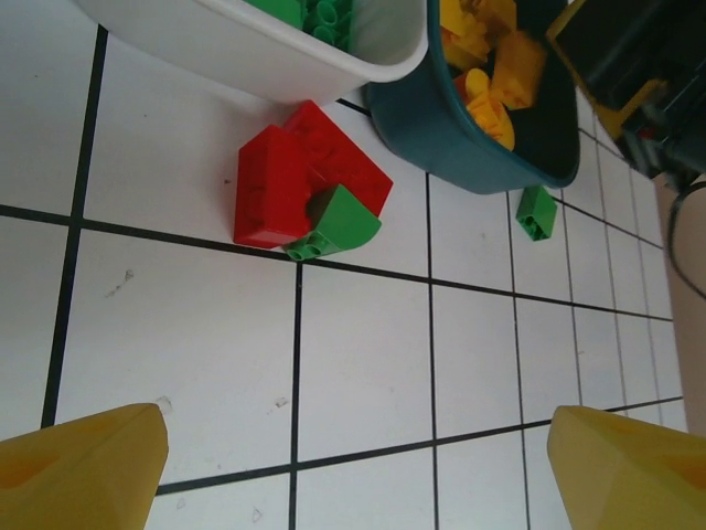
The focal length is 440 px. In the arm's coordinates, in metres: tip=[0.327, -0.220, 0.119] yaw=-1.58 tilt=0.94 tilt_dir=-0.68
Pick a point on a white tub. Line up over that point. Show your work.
White tub: at (221, 43)
Where the gripper would land: (178, 397)
Offset right in the image ≈ -0.008 m (measured in the arm's xy plane; from this camera angle, the point appears right of the landing spot)
Offset up in the image ≈ 0.136 m
Image right, in the arm's axes = (cos(yaw), sin(yaw)) = (cos(-1.58), sin(-1.58)) = (-0.009, -1.000)
Image up, in the arm's axes = (-sin(yaw), cos(yaw)) = (1.000, -0.009)
Move = offset right * image right + offset up * image up = -0.008 * (-0.009, -1.000) + 0.136 * (1.000, -0.009) = (0.136, 0.007) m
New position = tip + move = (0.327, -0.220) + (0.136, 0.007) = (0.463, -0.213) m
Distance to move = sqrt(0.136^2 + 0.007^2) = 0.136 m
Already lined up (within 0.02 m)? 0.136 >= 0.02, so no
